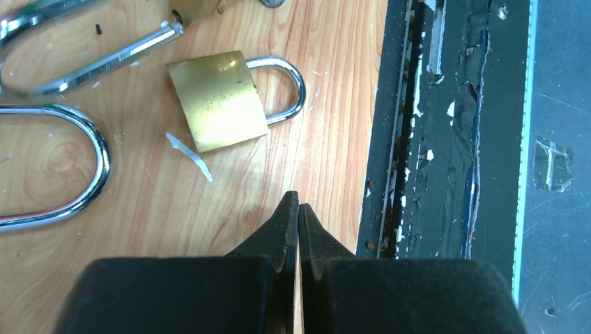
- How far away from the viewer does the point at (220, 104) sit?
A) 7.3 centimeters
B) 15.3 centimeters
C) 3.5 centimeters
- B
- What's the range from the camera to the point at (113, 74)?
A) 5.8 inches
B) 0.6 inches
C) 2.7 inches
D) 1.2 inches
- A
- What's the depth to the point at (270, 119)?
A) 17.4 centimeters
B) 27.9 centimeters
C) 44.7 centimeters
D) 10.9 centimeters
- A
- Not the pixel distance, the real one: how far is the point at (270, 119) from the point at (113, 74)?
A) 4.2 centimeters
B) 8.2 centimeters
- B
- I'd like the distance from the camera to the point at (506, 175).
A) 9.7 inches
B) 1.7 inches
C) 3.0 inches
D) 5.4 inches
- A
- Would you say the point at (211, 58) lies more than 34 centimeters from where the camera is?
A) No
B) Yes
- A
